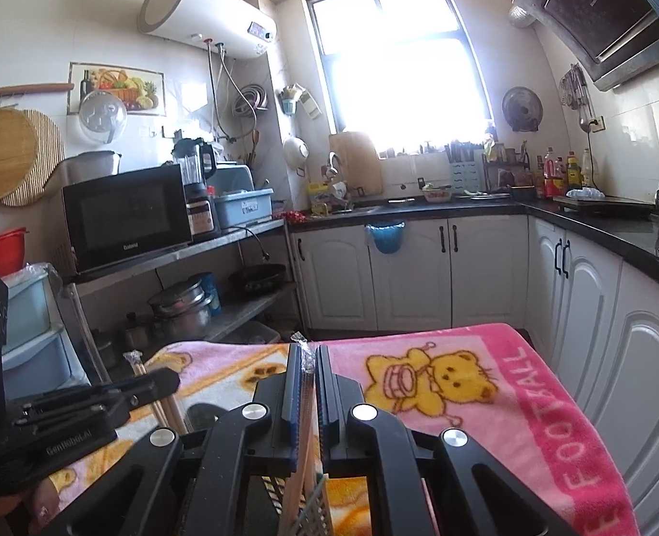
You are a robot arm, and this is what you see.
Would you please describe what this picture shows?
A gripper is working over a table covered with a colourful bear-patterned cloth in a kitchen with white cabinets, dark countertops, a black microwave on a metal shelf and a bright window.
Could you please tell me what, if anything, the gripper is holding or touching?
Thin wooden sticks with clear plastic wrapping
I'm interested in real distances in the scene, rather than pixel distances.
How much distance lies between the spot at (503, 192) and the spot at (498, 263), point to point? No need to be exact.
0.5m
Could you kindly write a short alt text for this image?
A black gripper reaches over a pink patterned cloth in a bright home kitchen.
